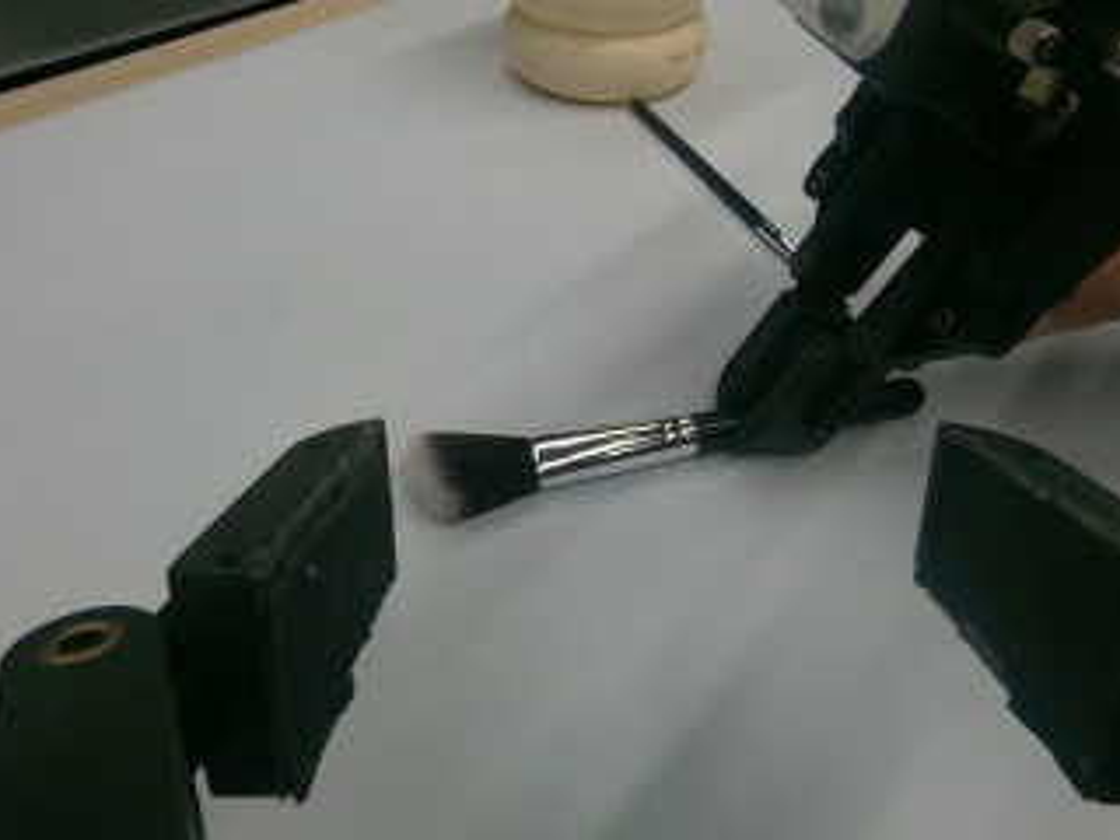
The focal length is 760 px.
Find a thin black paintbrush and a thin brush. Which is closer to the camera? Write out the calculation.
Thin black paintbrush: pixel (733, 201), depth ≈ 30.8 cm
Thin brush: pixel (470, 470), depth ≈ 20.7 cm
Compare the depths: 20.7 < 30.8
Answer: thin brush
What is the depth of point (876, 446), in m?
0.23
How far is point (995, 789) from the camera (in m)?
0.16
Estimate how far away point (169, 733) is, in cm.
5.3
